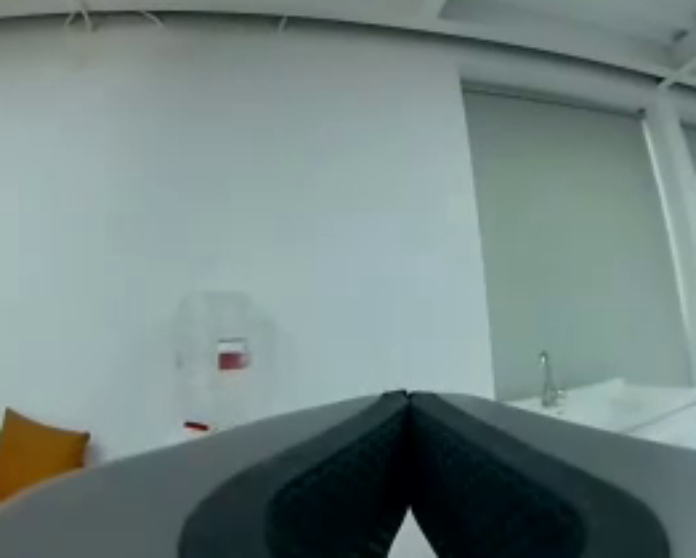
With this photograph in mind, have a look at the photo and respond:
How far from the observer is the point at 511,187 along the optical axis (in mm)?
2027

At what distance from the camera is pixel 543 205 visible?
204.2 centimetres

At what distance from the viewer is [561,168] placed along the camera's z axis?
211.2 centimetres

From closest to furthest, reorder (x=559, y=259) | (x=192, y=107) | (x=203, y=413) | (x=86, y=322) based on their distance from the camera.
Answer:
(x=203, y=413) → (x=86, y=322) → (x=192, y=107) → (x=559, y=259)

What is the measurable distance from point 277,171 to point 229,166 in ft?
0.69

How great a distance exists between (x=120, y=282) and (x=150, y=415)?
0.53 metres

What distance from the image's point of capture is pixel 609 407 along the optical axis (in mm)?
1637

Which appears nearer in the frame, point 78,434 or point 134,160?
point 78,434

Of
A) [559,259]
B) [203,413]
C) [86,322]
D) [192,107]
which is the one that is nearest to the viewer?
[203,413]

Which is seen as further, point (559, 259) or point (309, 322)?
point (559, 259)

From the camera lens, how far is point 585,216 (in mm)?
2079

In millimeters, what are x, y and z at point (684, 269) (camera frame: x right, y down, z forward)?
(2181, 28, 2112)

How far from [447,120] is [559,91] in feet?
3.20

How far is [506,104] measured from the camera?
6.974 ft

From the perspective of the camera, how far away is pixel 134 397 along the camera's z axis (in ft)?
4.95

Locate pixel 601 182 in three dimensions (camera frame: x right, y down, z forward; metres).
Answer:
(1.582, -0.565, 2.147)

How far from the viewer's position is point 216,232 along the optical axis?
1.64m

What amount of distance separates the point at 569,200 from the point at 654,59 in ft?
4.12

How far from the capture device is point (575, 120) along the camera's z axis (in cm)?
219.8

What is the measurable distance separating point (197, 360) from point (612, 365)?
6.724 ft

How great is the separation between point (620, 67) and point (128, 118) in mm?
3010

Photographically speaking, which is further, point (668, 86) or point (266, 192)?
point (668, 86)

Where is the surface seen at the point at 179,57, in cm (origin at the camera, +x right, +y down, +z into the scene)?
(-86.1, -104.9, 172.6)
